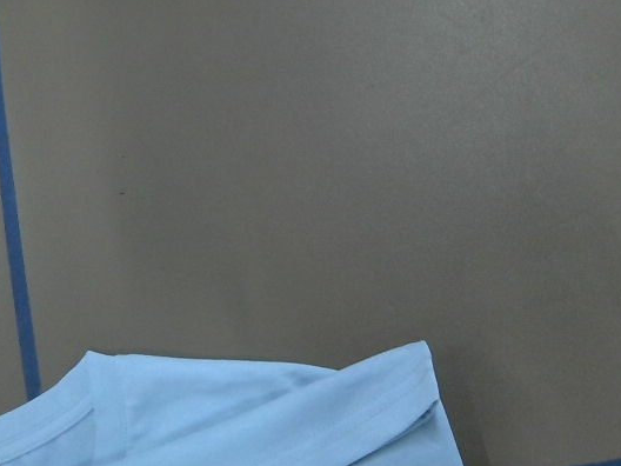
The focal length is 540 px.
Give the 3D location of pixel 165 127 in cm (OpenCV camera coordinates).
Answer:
(-8.3, -6.0, 31.2)

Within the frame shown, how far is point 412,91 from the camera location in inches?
10.97

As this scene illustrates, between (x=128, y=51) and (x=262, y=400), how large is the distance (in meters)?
0.217

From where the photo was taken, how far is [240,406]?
10.68 inches

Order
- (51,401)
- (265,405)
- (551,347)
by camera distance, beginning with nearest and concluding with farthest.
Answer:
(551,347)
(265,405)
(51,401)

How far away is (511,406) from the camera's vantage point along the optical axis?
0.243 meters

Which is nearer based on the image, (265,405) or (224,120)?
(265,405)

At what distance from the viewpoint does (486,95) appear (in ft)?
0.881

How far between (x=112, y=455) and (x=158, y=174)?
6.01 inches

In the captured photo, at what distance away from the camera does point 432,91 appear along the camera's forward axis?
0.905ft

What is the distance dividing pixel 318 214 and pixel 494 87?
108 millimetres

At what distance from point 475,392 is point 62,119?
278 millimetres

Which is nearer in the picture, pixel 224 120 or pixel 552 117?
pixel 552 117

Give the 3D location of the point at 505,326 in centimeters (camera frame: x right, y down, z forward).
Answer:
(9.0, 4.3, 24.9)

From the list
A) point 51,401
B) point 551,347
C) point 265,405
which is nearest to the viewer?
point 551,347

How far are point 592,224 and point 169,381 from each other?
22.1 centimetres

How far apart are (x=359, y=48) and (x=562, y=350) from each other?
18.0 centimetres

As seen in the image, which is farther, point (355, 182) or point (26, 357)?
point (26, 357)

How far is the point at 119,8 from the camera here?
0.332m

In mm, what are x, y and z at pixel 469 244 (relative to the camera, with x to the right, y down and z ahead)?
(76, 5, 259)

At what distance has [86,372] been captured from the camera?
0.975ft

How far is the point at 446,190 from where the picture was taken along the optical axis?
0.266 meters

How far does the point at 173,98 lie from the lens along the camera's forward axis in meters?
0.313
